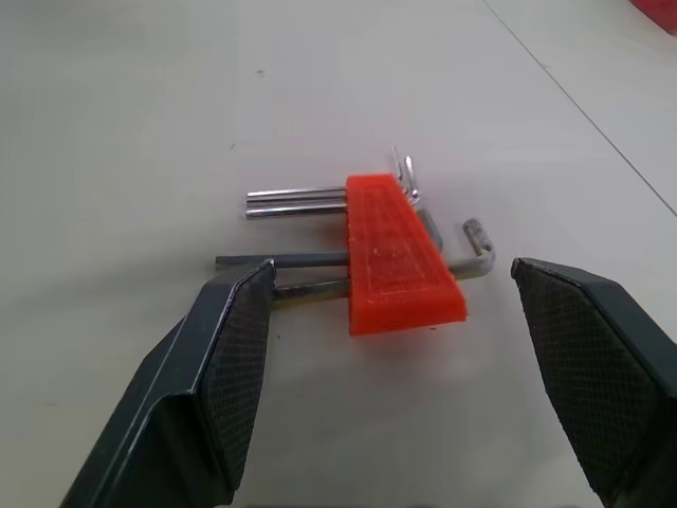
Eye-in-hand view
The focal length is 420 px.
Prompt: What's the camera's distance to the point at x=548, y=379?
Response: 8.6 centimeters

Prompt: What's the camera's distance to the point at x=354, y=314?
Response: 9.3 centimeters

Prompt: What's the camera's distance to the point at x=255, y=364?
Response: 8.0 centimeters

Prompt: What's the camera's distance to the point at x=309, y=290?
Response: 11.1 centimeters

